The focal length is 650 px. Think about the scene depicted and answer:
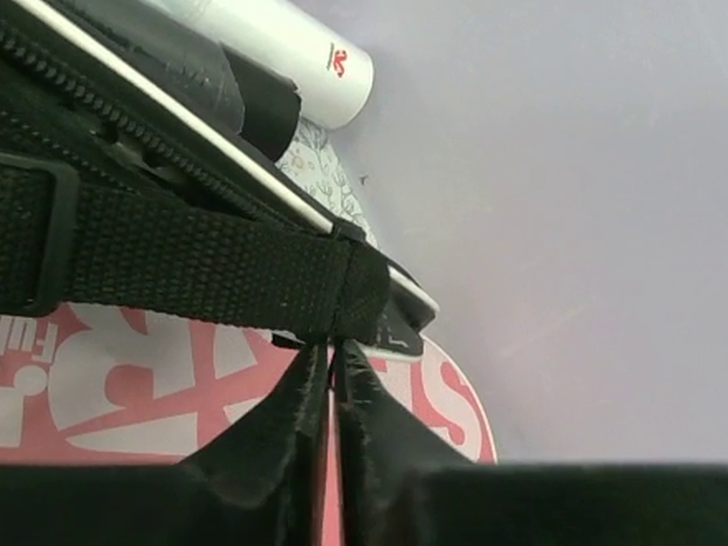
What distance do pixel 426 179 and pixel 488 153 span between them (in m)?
0.057

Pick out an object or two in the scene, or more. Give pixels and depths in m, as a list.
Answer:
- strap [129, 258]: 0.113 m

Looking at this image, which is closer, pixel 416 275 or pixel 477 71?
pixel 477 71

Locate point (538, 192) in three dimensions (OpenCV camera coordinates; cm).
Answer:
(12.9, -5.9, 48.5)

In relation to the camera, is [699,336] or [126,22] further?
[699,336]

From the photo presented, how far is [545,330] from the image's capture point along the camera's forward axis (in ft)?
1.718

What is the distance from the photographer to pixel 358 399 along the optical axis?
0.340 ft

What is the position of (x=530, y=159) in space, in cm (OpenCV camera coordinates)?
(12.1, -8.3, 47.8)

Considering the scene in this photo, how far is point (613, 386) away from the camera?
1.685ft

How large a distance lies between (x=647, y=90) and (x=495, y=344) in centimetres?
23.1

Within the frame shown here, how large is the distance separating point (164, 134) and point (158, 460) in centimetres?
21.7

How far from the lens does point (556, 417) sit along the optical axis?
549mm

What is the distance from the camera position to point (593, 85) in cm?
43.8

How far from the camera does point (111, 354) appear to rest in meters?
0.300

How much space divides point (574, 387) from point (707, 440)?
100mm

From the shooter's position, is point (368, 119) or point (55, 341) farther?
point (368, 119)

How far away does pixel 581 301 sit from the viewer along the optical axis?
0.500m

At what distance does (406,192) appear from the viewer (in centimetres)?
53.7
